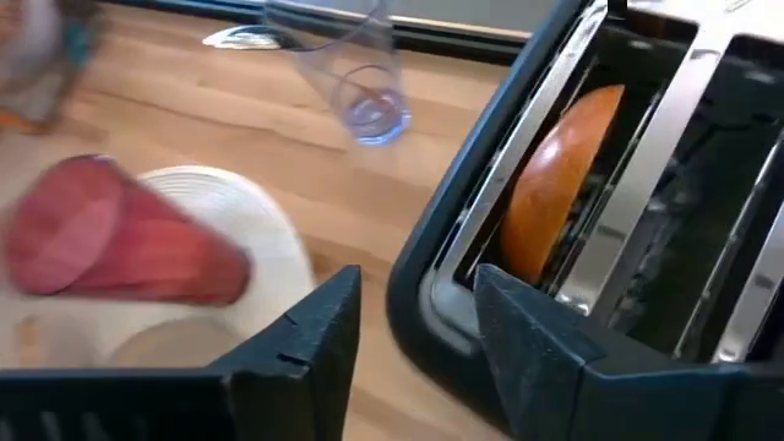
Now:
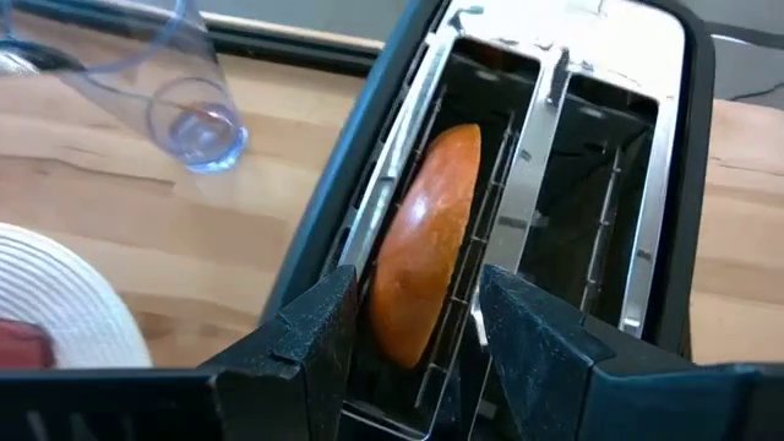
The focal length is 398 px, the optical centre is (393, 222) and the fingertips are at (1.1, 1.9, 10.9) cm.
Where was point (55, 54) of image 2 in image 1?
[290, 38]
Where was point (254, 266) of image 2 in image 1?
[397, 224]
